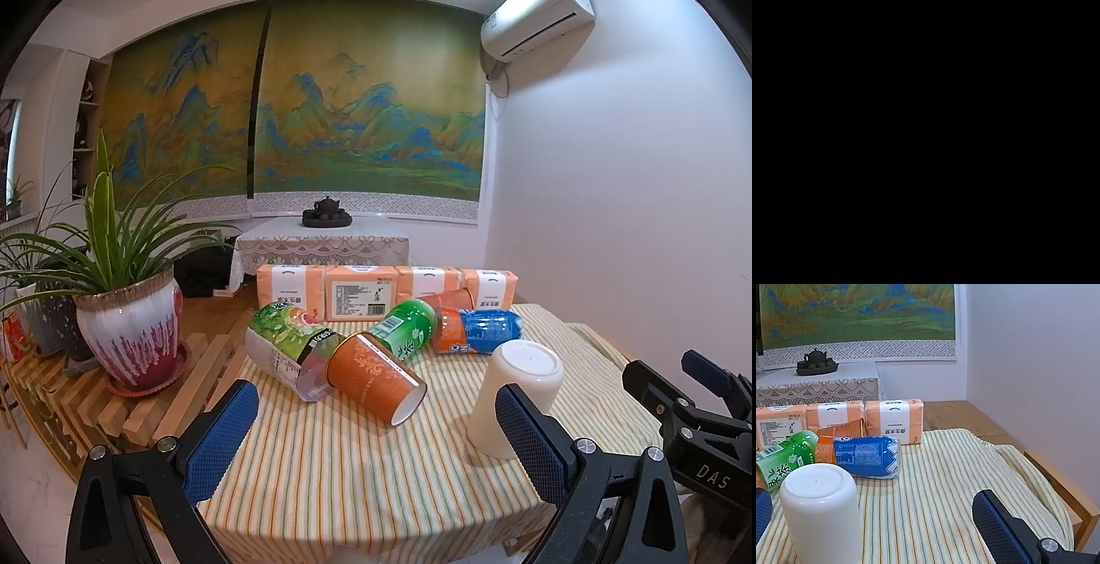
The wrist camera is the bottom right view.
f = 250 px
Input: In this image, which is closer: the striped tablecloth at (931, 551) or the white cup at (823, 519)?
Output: The white cup sits closer.
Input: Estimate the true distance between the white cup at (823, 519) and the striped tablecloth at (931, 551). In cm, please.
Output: It comes to 12.9 centimetres.
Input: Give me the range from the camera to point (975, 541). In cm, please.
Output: Looks like 26.4 centimetres.
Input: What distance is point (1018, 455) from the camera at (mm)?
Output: Roughly 481 millimetres.
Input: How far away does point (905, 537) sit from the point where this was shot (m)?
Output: Somewhere near 0.267 metres.
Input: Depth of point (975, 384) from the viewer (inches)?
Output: Roughly 71.3 inches from the viewpoint.
